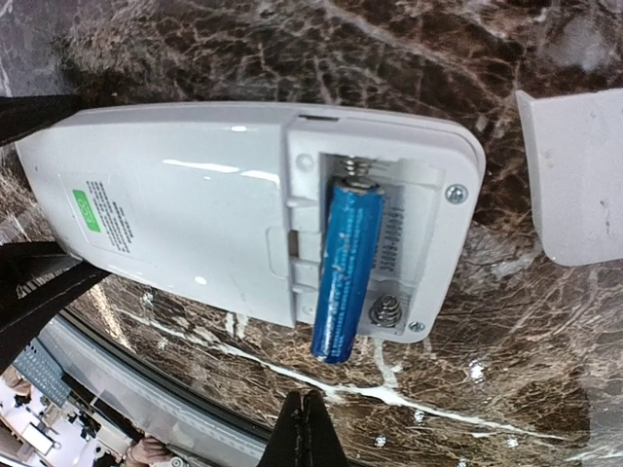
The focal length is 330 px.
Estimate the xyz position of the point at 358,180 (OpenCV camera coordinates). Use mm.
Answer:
(10, -10, 60)

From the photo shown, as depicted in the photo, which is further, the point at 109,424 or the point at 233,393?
the point at 109,424

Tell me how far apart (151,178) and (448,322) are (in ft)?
0.286

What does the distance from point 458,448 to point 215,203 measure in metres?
0.171

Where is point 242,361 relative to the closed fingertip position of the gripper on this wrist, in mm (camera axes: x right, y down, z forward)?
(-29, 9, 56)

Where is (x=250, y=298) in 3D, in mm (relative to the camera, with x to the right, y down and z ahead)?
(-13, 16, 82)

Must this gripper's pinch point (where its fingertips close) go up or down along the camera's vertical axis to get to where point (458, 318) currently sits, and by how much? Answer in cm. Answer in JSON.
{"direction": "up", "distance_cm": 2.8}

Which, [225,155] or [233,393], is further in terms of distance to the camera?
[233,393]

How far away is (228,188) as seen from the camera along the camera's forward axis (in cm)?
6.4

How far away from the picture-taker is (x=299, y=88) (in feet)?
0.209

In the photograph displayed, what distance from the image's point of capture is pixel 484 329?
0.084 m

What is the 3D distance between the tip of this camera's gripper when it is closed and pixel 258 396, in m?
0.091

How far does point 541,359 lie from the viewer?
8.3cm

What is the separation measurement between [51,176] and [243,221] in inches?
2.77

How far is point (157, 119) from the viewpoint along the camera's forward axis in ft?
0.204

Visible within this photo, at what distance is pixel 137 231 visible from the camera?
0.269 feet

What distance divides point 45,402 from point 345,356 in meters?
3.315

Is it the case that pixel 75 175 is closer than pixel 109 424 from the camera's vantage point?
Yes

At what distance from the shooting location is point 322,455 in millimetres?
60

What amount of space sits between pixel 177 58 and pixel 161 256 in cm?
5.1

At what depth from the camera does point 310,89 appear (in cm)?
6.3

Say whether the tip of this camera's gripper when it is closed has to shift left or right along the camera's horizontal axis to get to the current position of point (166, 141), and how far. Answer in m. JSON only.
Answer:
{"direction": "left", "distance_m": 0.028}

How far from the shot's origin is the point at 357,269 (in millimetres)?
64

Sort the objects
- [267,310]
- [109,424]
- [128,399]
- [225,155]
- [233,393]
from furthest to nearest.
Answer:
[109,424]
[128,399]
[233,393]
[267,310]
[225,155]

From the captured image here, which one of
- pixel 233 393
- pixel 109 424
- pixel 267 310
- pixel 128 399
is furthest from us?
pixel 109 424

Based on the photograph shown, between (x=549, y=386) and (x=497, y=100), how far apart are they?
0.103 m

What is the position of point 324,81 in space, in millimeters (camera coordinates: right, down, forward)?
(4, -30, 61)
